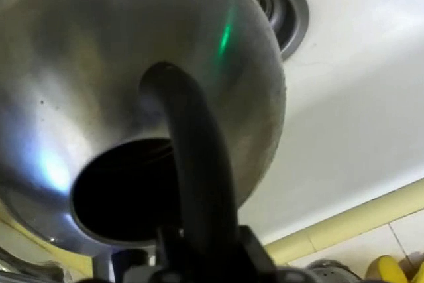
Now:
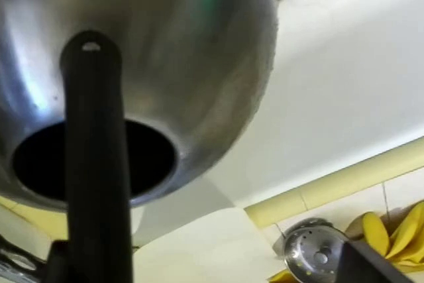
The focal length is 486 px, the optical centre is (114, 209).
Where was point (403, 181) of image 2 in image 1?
[411, 223]
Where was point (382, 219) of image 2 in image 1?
[401, 263]
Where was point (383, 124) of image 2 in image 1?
[383, 167]
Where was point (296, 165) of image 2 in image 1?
[302, 207]
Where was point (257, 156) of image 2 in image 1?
[267, 201]
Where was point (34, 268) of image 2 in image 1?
out of view
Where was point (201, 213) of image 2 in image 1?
hidden
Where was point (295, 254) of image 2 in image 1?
out of view
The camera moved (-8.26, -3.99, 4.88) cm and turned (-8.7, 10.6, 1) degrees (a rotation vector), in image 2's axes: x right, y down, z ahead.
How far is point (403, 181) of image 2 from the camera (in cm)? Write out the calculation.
Match in image 1: (411, 223)
Lens distortion: small
Without the rotation = (411, 223) rotated by (8.7, -10.6, -1) degrees = (300, 147)
Parallax in x = 300 - 403 = -103 px
Pixels from centre = 300 - 114 = 186 px
Depth = (focal length × move right - pixels from centre × move ahead) / parallax = (486 × (-8.26) - 186 × 4.88) / (-103) = (-4014.36 - 907.68) / (-103) = -4922.04 / (-103) = 47.8 cm
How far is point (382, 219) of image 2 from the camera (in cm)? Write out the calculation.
Match in image 1: (401, 263)
Lens distortion: small
Without the rotation = (401, 263) rotated by (8.7, -10.6, -1) degrees = (290, 184)
Parallax in x = 290 - 382 = -92 px
Pixels from centre = 290 - 114 = 176 px
Depth = (focal length × move right - pixels from centre × move ahead) / parallax = (486 × (-8.26) - 176 × 4.88) / (-92) = (-4014.36 - 858.88) / (-92) = -4873.24 / (-92) = 53.0 cm
